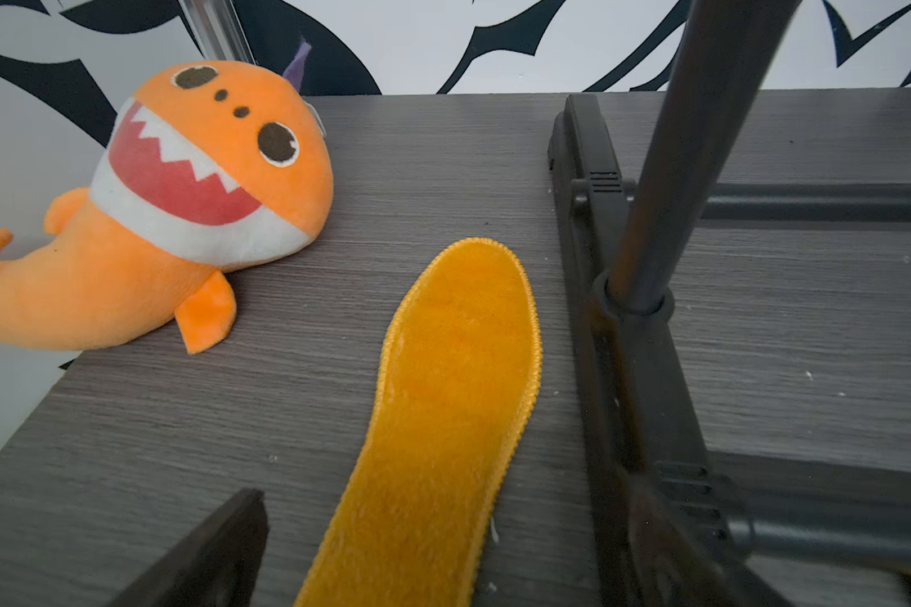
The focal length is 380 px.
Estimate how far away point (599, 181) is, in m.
0.205
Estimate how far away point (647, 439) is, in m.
0.121
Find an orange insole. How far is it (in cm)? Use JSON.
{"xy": [448, 412], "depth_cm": 16.7}
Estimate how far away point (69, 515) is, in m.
0.161
